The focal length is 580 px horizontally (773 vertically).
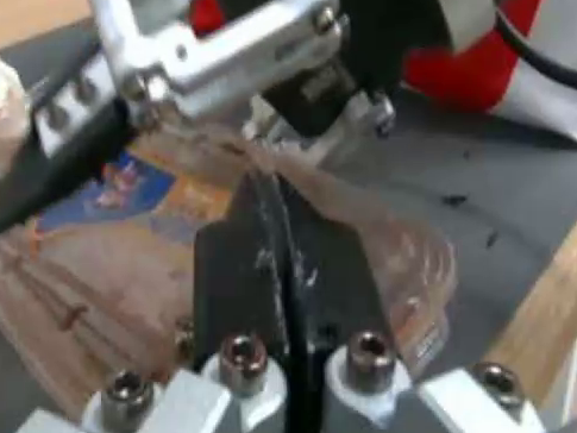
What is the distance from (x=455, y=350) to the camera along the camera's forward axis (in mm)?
209

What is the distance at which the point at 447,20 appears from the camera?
15.9 cm

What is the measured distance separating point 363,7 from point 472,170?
0.492ft

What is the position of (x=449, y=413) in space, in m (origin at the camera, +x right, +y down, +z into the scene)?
(0.021, 0.019, 0.079)

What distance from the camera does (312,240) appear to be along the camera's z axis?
0.124 meters

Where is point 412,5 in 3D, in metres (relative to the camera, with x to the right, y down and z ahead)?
(0.033, -0.043, 0.162)

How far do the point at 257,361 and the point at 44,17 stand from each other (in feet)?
1.594

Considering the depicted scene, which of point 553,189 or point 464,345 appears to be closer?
point 464,345

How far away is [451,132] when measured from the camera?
12.66 inches

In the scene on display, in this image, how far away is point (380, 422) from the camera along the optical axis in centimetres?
8.9

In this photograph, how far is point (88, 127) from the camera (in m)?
0.142

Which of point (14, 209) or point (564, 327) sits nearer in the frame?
point (14, 209)

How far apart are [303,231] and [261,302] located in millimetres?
22

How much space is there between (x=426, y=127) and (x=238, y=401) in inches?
10.08

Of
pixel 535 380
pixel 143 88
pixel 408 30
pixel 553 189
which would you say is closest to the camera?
pixel 143 88

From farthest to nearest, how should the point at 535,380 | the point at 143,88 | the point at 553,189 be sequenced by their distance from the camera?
the point at 553,189 → the point at 535,380 → the point at 143,88

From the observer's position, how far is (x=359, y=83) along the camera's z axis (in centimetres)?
19.0

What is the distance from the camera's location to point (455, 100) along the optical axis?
32.2 cm

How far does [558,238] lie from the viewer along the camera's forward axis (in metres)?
0.258

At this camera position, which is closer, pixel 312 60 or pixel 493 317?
pixel 312 60

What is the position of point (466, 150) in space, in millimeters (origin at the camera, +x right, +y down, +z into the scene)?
(89, -26, 307)

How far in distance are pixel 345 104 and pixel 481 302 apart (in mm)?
80

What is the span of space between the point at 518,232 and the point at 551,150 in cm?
6.8
